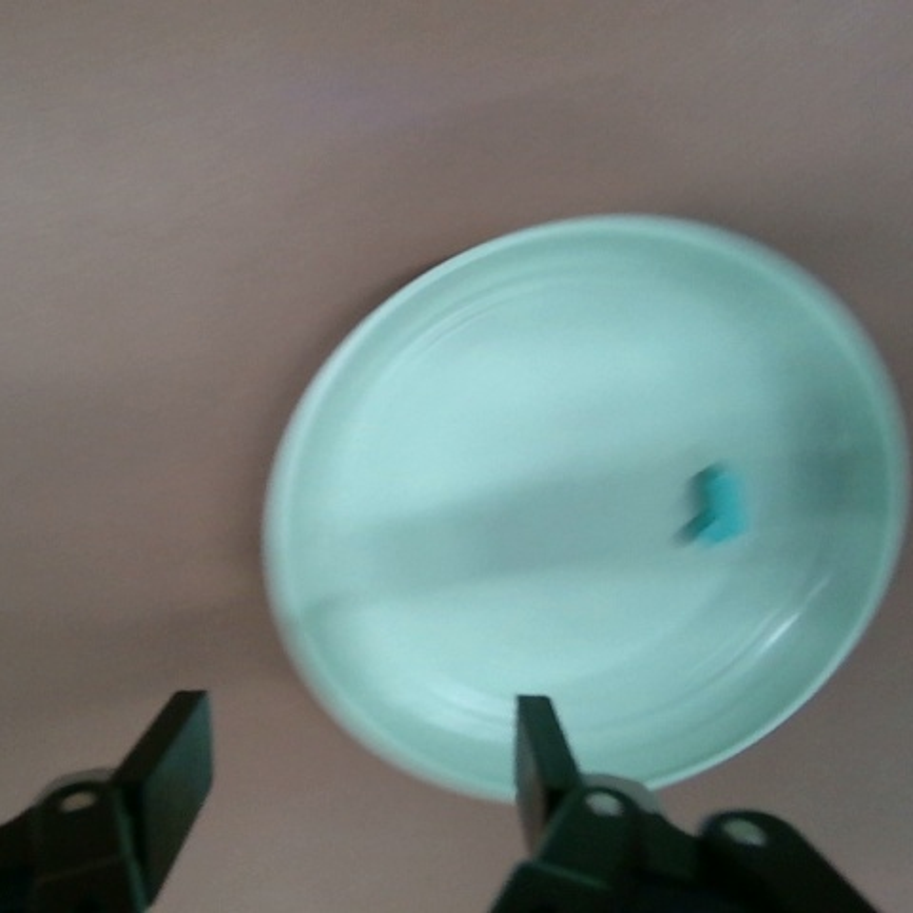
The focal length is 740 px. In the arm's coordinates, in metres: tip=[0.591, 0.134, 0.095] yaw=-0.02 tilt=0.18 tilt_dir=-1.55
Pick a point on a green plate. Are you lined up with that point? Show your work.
Green plate: pixel (373, 569)
Spot straight below the gripper: (378, 556)
Gap right in the image: about -0.002 m
Gap up in the image: about -0.005 m
Image right, in the arm's axes = (cos(yaw), sin(yaw)) = (cos(-0.02), sin(-0.02)) = (1.000, -0.020)
Image up, in the arm's axes = (-sin(yaw), cos(yaw)) = (0.020, 1.000)
Move = gap right * image right + gap up * image up = -0.002 * (1.000, -0.020) + (-0.005) * (0.020, 1.000) = (-0.002, -0.005) m
Goal = tip + move = (0.591, 0.134) + (-0.002, -0.005) = (0.589, 0.129) m
Length of the move = sqrt((-0.002)^2 + (-0.005)^2) = 0.005 m
Lined up (within 0.02 m)? 0.005 < 0.02, so yes
